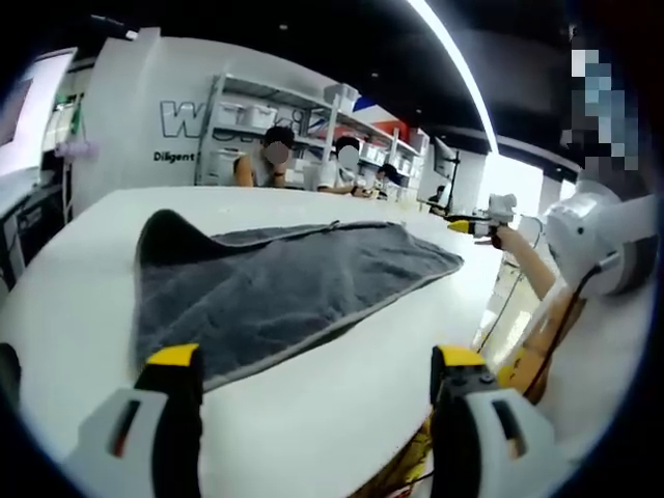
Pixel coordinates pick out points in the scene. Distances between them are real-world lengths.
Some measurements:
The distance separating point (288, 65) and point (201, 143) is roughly six feet.
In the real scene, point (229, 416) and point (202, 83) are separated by eleven feet, point to point.
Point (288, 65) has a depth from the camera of nine feet.
